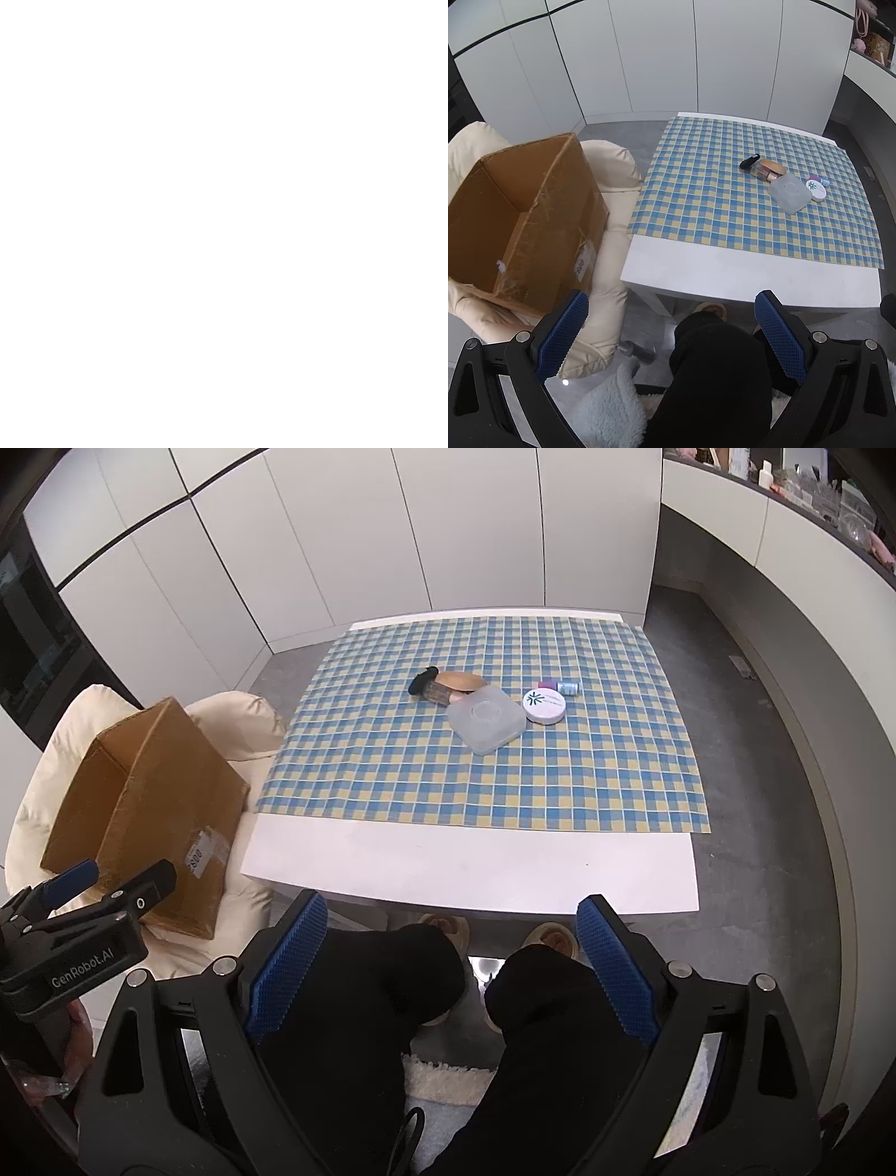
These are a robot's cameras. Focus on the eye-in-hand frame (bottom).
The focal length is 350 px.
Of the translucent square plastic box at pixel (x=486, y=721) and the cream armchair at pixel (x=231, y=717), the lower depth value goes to the translucent square plastic box.
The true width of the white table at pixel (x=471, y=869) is 8.8 cm.
